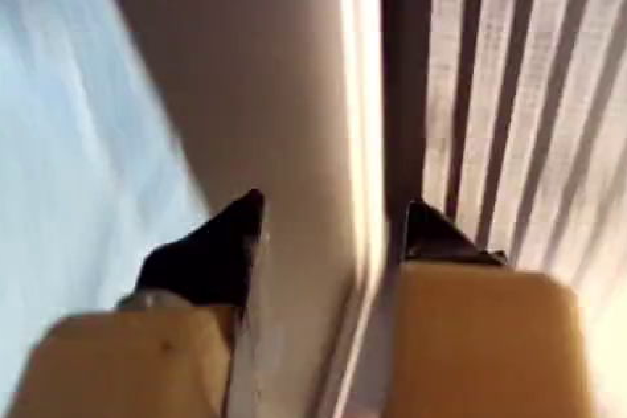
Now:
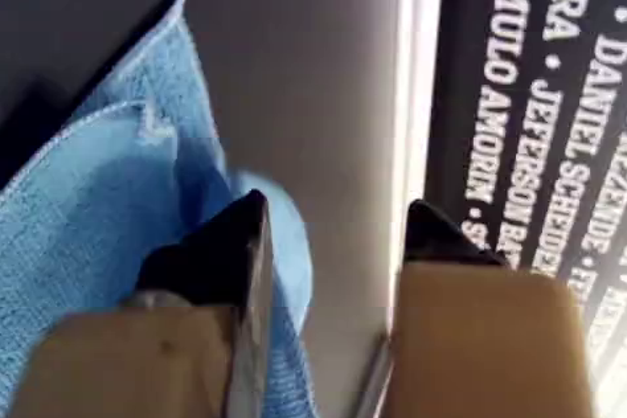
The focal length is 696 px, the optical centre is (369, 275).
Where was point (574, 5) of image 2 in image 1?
out of view
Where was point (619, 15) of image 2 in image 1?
out of view
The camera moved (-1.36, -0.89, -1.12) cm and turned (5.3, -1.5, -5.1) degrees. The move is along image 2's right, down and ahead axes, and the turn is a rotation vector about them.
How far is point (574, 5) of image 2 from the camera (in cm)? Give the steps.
Match in image 1: out of view, so can't triangulate
Depth ≈ 54.2 cm
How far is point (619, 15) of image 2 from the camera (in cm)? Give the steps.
Match in image 1: out of view, so can't triangulate
Depth ≈ 53.6 cm
